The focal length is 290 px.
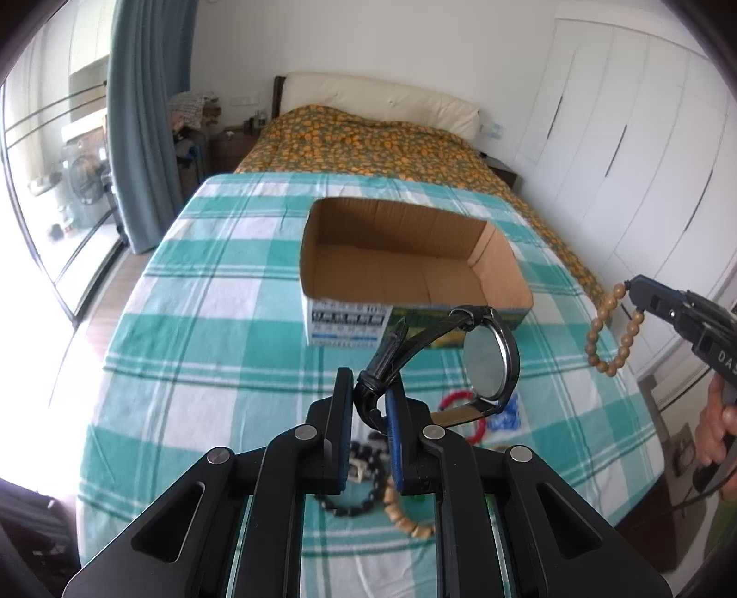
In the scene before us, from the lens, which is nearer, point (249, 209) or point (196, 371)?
point (196, 371)

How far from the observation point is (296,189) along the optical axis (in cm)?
61.0

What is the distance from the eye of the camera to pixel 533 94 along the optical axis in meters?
1.930

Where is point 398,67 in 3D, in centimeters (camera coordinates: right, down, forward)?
(25.2, -191.0, 176.6)

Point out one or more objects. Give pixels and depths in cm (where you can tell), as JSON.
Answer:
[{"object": "green-and-white checked tablecloth", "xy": [207, 368], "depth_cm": 28.4}, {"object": "empty cardboard box", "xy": [406, 257], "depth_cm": 47.8}, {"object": "wristwatch", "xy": [489, 364], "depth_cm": 11.5}, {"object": "black bead bracelet", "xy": [365, 498]}, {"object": "red ring", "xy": [462, 405]}, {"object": "tan bead bracelet", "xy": [402, 518]}]

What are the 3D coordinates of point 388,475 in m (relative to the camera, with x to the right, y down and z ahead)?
(0.019, 0.165, 0.230)

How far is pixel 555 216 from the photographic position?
204.4cm

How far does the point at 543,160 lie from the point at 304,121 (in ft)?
6.989

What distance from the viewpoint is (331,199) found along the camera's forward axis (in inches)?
15.80

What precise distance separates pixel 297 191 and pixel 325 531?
24.60 inches

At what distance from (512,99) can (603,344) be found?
107.23 inches

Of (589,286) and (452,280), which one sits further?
(589,286)

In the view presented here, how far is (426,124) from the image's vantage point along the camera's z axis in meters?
2.029

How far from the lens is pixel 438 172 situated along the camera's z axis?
169.2 cm

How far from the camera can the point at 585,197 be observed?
5.530 feet

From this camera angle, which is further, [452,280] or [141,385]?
[452,280]

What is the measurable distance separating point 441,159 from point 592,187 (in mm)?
1254

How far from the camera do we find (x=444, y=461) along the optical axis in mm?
63
